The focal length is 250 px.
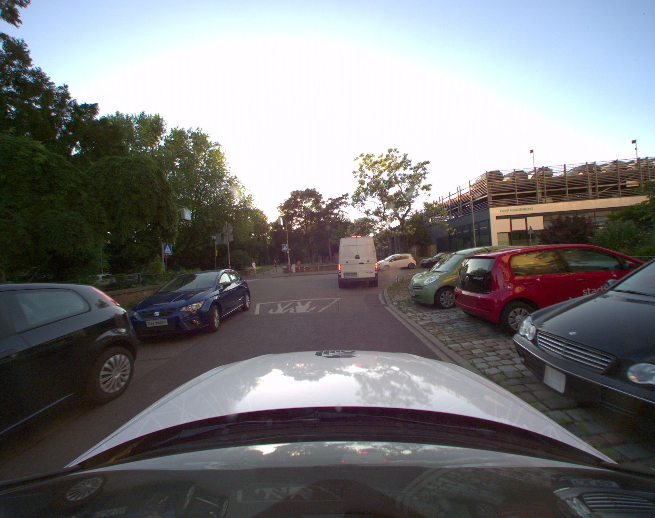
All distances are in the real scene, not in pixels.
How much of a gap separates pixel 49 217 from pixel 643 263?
12304 millimetres

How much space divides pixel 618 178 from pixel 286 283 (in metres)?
36.4

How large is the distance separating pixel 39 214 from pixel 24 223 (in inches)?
25.6

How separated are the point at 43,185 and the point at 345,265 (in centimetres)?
1041

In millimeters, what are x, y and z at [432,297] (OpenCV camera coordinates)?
(2732, 1063, 6668)

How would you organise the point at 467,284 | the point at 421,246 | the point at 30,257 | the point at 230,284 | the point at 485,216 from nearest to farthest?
the point at 467,284 → the point at 230,284 → the point at 30,257 → the point at 485,216 → the point at 421,246

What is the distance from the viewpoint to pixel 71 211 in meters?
7.33

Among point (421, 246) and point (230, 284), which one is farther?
point (421, 246)

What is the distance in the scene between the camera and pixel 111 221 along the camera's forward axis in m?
8.42

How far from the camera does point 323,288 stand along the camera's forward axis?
1311 centimetres

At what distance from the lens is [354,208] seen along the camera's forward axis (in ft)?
90.8

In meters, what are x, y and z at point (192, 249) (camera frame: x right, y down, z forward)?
(-20.05, -1.21, 35.13)

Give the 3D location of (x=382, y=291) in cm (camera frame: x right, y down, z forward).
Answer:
(234, 154, 1129)

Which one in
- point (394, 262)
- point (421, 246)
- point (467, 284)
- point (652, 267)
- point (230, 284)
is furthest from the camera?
point (421, 246)

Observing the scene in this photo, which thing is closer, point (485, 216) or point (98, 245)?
point (98, 245)

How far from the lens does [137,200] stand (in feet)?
27.9

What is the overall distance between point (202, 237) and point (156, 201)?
1171 inches

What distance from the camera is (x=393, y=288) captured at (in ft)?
35.6

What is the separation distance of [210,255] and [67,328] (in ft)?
103

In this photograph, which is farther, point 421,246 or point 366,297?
point 421,246

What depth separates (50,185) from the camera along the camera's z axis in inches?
278

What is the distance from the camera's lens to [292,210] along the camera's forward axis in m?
43.5

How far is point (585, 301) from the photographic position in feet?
9.11
